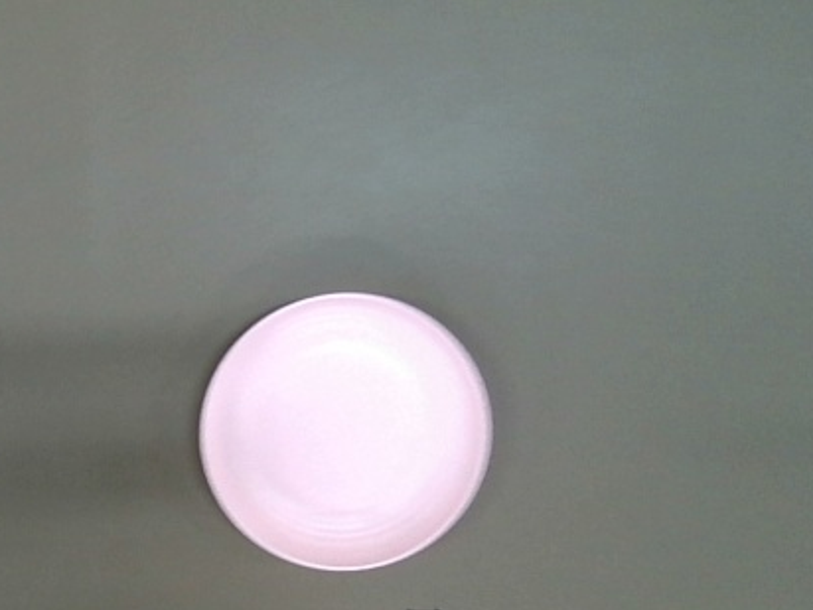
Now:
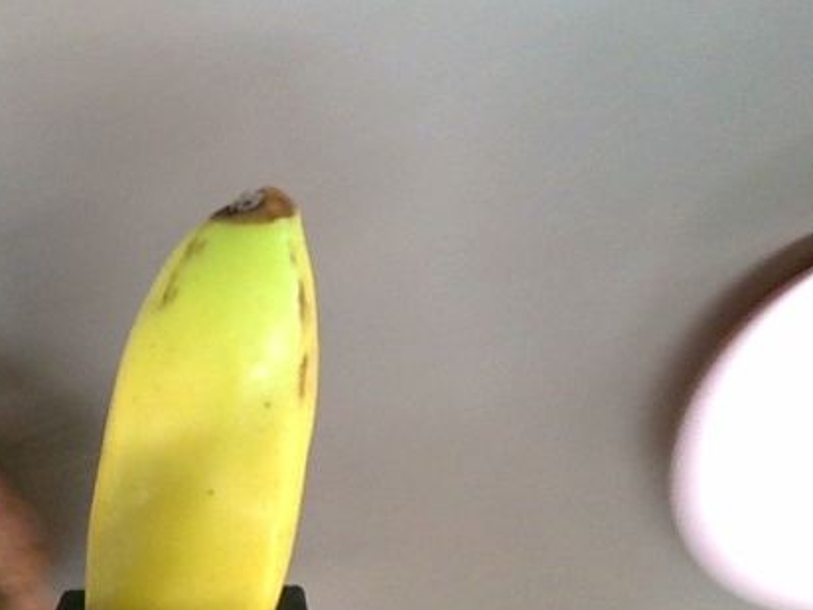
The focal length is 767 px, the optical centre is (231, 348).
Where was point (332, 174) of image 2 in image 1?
[42, 183]
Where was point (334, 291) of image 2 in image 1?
[29, 254]
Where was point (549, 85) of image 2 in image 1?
[169, 167]
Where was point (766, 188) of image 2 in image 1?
[283, 260]
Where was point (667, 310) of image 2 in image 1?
[222, 322]
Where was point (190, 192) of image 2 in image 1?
out of view
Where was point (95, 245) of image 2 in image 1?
out of view
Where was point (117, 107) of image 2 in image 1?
out of view
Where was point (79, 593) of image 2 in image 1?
on the gripper
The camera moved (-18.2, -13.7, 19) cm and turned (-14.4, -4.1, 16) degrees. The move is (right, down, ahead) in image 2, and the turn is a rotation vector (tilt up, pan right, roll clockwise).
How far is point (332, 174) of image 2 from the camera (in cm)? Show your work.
Match in image 1: (42, 183)
Lens distortion: small
With the camera's turn undone = (42, 183) rotated by (14.4, 4.1, -16) degrees = (18, 30)
Disparity in x = 18 − 332 = -314 px
Pixels from centre = 18 − 231 = -213 px
Depth = (focal length × move right − pixels from centre × move ahead) / disparity = (767 × (-18.2) − (-213) × 19) / (-314) = (-13959.4 − (-4047)) / (-314) = -9912.4 / (-314) = 31.6 cm
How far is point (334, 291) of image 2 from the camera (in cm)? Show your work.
Match in image 1: (29, 254)
Lens distortion: small
With the camera's turn undone = (29, 254) rotated by (14.4, 4.1, -16) degrees = (31, 110)
Disparity in x = 31 − 334 = -303 px
Pixels from centre = 31 − 231 = -200 px
Depth = (focal length × move right − pixels from centre × move ahead) / disparity = (767 × (-18.2) − (-200) × 19) / (-303) = (-13959.4 − (-3800)) / (-303) = -10159.4 / (-303) = 33.5 cm
